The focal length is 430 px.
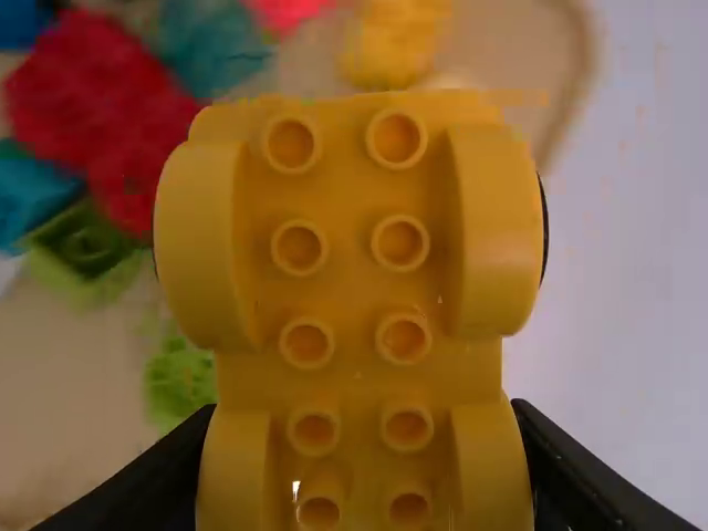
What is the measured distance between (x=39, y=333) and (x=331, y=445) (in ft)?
0.627

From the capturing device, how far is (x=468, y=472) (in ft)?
0.218

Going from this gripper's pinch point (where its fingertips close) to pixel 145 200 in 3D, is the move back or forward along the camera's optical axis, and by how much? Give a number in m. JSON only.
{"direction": "forward", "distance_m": 0.072}

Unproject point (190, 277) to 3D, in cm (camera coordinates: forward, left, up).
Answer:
(6.2, 2.5, -0.1)

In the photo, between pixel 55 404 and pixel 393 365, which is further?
pixel 55 404

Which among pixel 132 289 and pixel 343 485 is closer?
pixel 343 485

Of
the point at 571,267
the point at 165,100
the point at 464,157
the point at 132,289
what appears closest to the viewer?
the point at 464,157

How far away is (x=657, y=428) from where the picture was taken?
236mm

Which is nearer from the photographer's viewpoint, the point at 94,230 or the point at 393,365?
the point at 393,365

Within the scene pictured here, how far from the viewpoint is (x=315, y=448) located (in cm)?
7.3

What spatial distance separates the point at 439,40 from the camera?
0.195 m

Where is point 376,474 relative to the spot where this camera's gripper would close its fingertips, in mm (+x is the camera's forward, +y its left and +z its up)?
(-19, -2, -2)

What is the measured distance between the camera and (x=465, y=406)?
0.073 m

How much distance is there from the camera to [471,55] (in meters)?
0.198

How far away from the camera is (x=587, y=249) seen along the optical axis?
0.720 feet

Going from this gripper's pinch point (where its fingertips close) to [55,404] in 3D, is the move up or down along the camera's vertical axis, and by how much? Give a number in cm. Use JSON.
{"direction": "down", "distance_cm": 2.9}

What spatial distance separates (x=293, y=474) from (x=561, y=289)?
194mm

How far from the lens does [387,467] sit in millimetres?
76

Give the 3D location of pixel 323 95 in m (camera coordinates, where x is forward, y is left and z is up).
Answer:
(0.194, 0.018, 0.078)

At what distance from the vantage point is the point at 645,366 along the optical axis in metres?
0.231

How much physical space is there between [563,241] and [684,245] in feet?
0.221

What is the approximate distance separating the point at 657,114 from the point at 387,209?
216 mm

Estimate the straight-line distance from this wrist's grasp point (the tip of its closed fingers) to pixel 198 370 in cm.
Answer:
11.3

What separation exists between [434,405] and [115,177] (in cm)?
15.3

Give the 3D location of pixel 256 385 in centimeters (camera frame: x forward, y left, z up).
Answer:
(7.3, 1.8, -2.0)

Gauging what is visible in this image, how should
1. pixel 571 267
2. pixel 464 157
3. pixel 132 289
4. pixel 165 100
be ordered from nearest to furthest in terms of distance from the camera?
pixel 464 157
pixel 165 100
pixel 132 289
pixel 571 267
